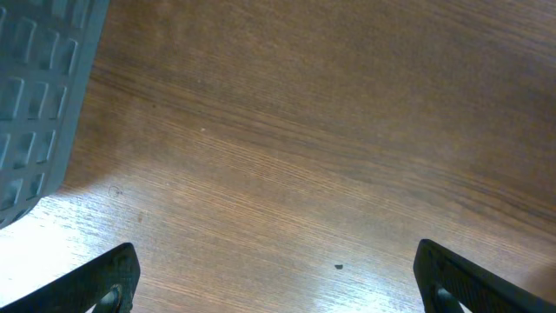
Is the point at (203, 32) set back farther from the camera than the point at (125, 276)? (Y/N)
Y
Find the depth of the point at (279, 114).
0.278 m
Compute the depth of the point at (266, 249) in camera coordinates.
0.290 m
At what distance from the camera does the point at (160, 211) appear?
0.283 m
